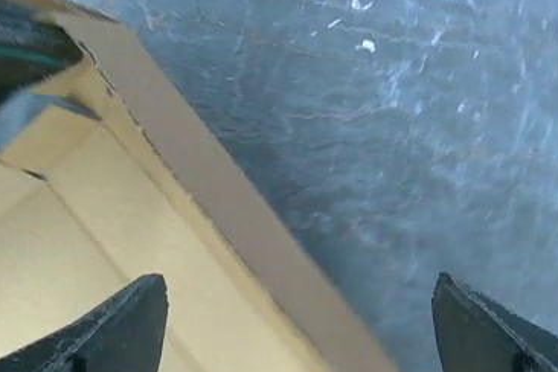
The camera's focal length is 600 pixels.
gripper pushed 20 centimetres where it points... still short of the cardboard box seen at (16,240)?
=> No.
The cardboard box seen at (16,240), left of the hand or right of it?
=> Left.
